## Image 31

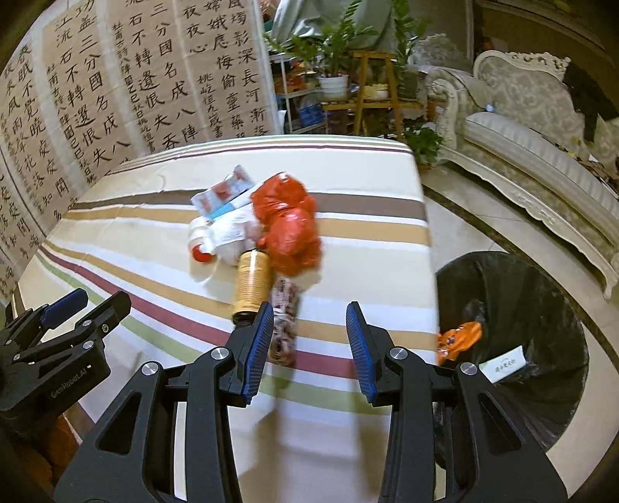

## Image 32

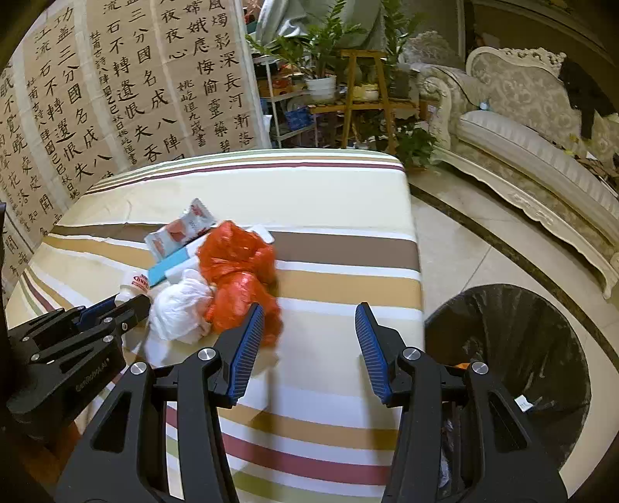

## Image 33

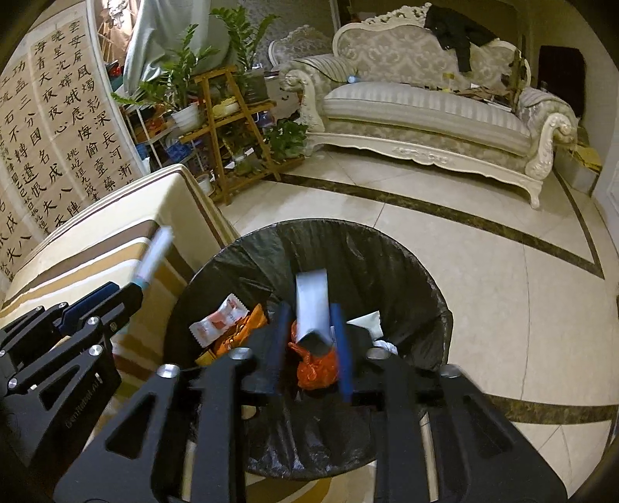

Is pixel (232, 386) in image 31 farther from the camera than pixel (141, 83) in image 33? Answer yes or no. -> No
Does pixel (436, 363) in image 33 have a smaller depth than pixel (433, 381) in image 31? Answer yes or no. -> No
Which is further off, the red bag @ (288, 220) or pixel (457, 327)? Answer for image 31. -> Pixel (457, 327)
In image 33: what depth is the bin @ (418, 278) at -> Approximately 0.214 m
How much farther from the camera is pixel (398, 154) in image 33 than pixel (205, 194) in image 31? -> 1.065 m
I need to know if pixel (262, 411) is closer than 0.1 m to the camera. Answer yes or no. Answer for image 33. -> No
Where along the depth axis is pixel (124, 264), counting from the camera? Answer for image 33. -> Approximately 0.182 m
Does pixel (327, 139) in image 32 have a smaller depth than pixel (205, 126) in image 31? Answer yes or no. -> No
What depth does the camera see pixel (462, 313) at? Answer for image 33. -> Approximately 0.702 m
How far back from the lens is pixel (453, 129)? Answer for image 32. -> Approximately 1.117 m
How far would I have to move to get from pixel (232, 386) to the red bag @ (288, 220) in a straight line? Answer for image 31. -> Approximately 0.125 m
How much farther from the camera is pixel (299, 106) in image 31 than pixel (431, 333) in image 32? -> 1.037 m
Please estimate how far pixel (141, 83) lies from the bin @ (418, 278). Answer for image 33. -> Approximately 1.442 m
